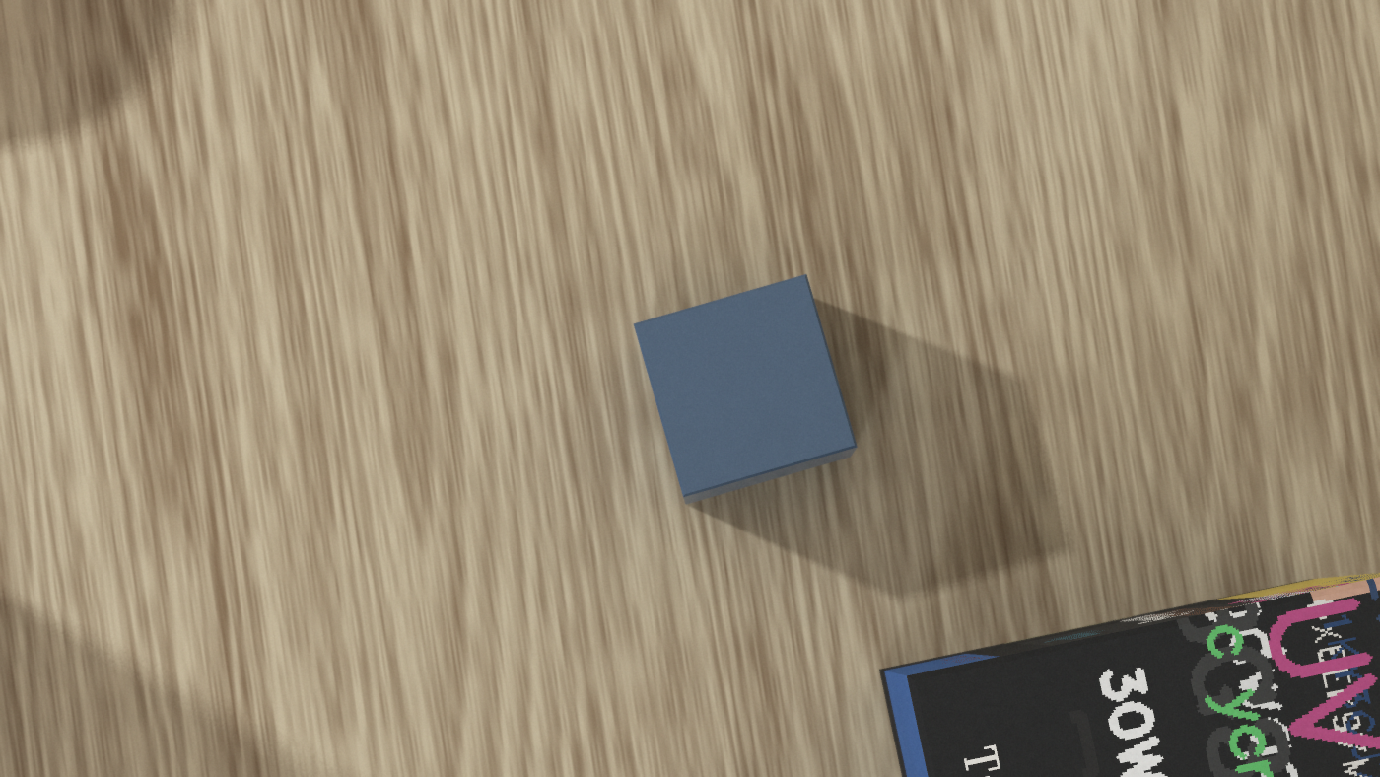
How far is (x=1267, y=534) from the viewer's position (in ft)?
1.55

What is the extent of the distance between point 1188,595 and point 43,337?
0.18 m

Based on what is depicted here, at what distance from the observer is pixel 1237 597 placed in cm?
45.2

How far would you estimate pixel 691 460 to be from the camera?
447 millimetres

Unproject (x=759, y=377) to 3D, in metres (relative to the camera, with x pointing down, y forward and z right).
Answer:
(-0.002, 0.448, 0.010)

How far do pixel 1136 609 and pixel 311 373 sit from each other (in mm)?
132

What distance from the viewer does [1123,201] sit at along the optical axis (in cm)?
47.6

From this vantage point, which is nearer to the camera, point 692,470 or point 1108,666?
point 1108,666

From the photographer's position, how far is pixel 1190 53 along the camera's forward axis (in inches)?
18.81

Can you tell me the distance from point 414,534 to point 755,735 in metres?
0.06

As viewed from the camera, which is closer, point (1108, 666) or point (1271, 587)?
point (1108, 666)

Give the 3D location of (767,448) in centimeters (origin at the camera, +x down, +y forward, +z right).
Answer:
(0.9, 44.7, 1.1)

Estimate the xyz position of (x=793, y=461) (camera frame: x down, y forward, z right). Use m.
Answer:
(0.011, 0.447, 0.015)

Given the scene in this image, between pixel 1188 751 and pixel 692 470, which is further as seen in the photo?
pixel 692 470

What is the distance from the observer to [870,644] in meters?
0.47

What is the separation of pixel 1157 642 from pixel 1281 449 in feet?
0.28

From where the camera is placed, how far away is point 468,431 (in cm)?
47.4

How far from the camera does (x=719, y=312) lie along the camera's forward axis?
1.473ft

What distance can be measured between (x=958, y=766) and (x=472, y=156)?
13.7cm

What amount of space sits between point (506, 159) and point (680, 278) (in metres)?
0.03

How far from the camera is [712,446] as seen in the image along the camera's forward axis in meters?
0.45
